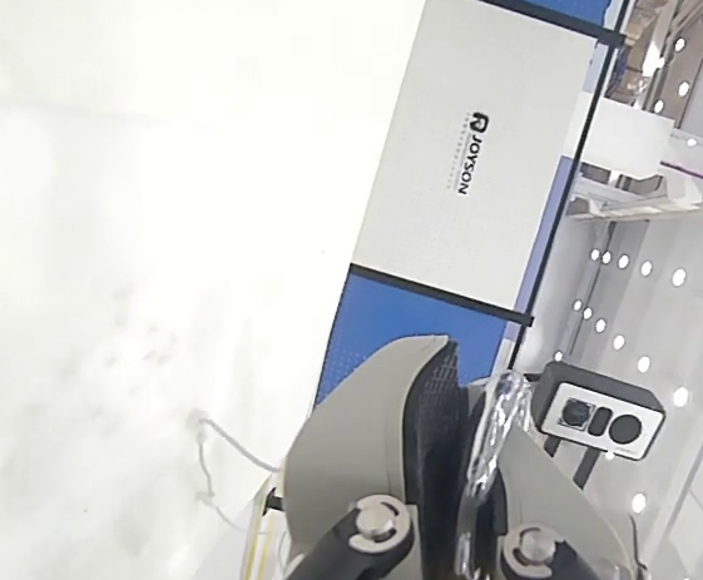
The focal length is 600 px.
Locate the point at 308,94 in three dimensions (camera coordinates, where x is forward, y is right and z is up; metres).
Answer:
(0.430, -0.026, 0.126)

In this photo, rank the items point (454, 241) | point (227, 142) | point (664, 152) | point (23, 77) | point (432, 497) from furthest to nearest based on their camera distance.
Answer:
1. point (664, 152)
2. point (454, 241)
3. point (227, 142)
4. point (23, 77)
5. point (432, 497)

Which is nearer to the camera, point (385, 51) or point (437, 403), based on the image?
point (437, 403)

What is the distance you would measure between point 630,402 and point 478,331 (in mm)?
2833

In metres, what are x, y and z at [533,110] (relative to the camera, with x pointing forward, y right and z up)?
(2.792, 0.824, 0.818)

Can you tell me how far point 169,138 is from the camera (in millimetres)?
280

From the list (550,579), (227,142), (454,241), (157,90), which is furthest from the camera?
(454,241)

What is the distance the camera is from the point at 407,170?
9.755 ft

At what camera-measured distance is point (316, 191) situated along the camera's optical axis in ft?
1.692

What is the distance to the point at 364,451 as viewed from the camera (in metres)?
0.097

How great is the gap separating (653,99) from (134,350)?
828.5 centimetres

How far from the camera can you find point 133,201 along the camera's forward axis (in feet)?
0.870

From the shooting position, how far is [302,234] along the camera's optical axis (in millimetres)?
518

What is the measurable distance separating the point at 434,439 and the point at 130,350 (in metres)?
0.220

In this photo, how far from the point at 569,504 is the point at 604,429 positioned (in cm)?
22.7

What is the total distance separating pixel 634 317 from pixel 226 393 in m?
7.838

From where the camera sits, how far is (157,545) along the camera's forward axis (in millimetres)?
408

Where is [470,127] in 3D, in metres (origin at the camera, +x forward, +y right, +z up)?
(2.867, 0.550, 0.747)

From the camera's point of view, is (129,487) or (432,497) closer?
(432,497)

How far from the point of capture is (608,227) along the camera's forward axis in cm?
766.7

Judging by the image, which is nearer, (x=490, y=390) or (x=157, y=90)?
(x=490, y=390)

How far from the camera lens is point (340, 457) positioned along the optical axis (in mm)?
96

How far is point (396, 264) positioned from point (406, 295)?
168mm
